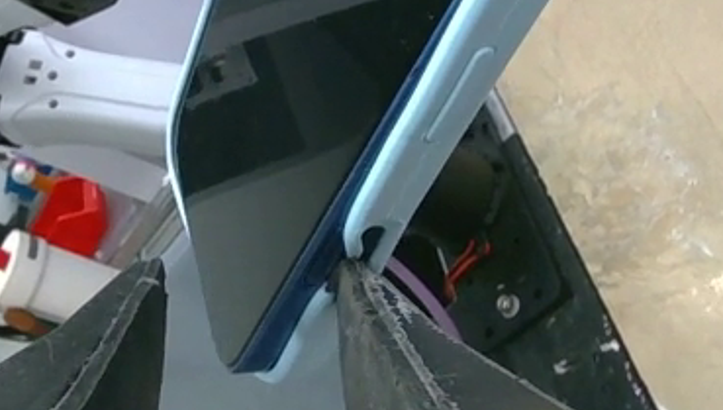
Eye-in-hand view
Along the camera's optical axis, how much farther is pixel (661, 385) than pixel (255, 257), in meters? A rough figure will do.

0.28 metres

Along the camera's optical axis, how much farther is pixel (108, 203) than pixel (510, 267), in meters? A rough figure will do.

0.78 metres

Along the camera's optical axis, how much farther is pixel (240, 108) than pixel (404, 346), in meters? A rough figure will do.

0.06 metres

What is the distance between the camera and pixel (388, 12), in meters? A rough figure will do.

0.12 metres

